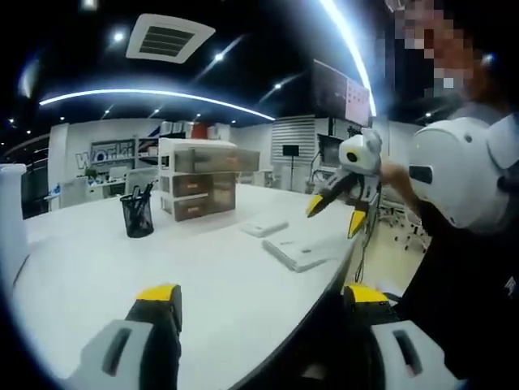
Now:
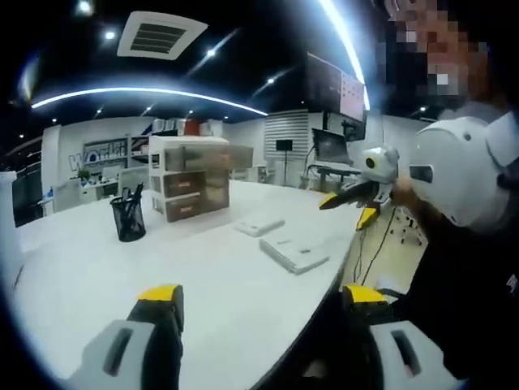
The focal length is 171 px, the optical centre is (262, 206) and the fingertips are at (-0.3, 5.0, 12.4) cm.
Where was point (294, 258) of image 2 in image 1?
[295, 257]
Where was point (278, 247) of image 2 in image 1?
[281, 247]
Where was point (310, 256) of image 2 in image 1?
[311, 255]
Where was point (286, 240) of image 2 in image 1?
[289, 241]
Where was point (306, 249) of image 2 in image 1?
[308, 249]
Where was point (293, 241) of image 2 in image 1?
[296, 242]
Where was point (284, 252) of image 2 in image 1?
[286, 251]
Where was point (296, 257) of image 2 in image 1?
[297, 256]
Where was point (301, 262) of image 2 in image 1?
[302, 260]
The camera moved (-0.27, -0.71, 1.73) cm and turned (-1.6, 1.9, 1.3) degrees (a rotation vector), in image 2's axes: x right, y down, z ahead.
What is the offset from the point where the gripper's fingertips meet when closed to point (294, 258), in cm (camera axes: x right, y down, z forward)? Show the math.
Match in image 1: (295, 257)
Lens distortion: small
With the camera's turn undone = (295, 257) rotated by (1.6, -1.9, -1.3) degrees = (290, 251)
Shift in y = 251 - 258 = -7 px, too small to triangulate
Depth by eye ≈ 27.6 cm
Right of the camera ≈ 5.4 cm
Down from the camera ≈ 8.8 cm
From the fingertips = (right, down, depth) - fingertips = (5.4, 8.8, 27.6) - (-0.3, 5.0, 12.4) = (5.7, 3.8, 15.2) cm
Between the fingers? no
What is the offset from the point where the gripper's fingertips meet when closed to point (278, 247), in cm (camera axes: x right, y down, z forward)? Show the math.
Match in image 1: (281, 247)
Lens distortion: small
With the camera's turn undone = (281, 247) rotated by (1.6, -1.9, -1.3) degrees = (276, 241)
Shift in y = 241 - 247 = -6 px, too small to triangulate
Depth by eye ≈ 31.2 cm
Right of the camera = (x - centre x) · depth / focal length = (278 - 262) · 31.2 / 171 = 2.9 cm
Down from the camera = (y - centre y) · depth / focal length = (247 - 206) · 31.2 / 171 = 7.5 cm
From the fingertips = (right, down, depth) - fingertips = (2.9, 7.5, 31.2) - (-0.3, 5.0, 12.4) = (3.2, 2.5, 18.8) cm
Between the fingers? no
